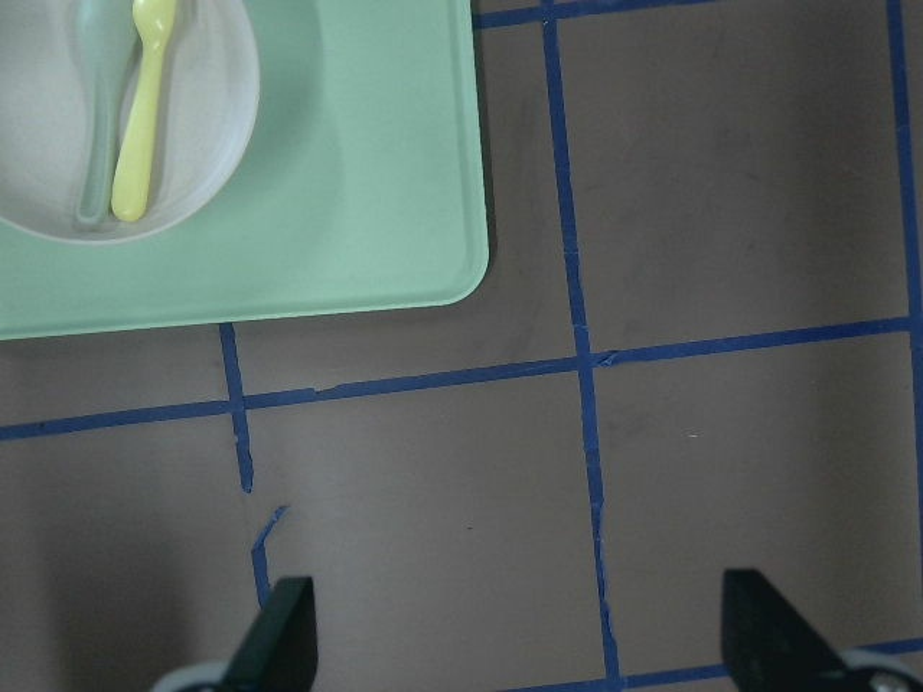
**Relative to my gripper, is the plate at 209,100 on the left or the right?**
left

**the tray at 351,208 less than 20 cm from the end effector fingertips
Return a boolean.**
false

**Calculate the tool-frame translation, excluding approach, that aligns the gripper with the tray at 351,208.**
left 9.2 cm, up 12.2 cm

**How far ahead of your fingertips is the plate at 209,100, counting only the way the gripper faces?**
30.5 cm

